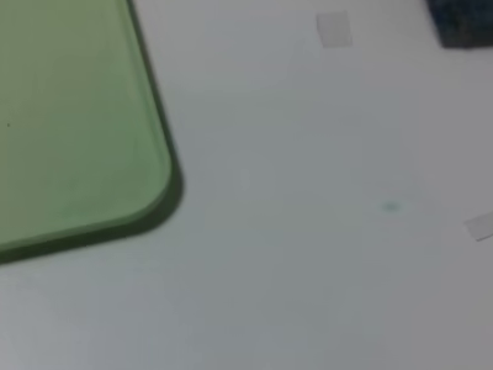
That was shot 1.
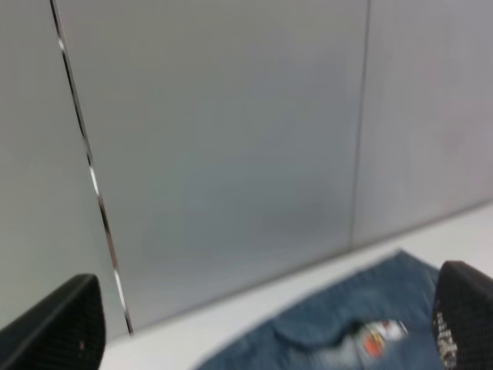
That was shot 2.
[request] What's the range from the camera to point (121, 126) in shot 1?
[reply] Roughly 42.4 cm
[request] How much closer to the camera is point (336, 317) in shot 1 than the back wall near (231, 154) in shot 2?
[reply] 24.1 cm
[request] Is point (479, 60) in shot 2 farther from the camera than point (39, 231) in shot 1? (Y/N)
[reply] Y
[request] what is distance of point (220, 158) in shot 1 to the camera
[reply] Roughly 42.3 cm
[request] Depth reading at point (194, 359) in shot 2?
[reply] Roughly 63.1 cm
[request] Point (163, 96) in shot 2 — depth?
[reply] Roughly 53.4 cm
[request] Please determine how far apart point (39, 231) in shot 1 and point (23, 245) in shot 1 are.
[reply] Roughly 1.1 cm
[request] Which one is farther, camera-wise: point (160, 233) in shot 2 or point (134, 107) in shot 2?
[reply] Point (160, 233) in shot 2
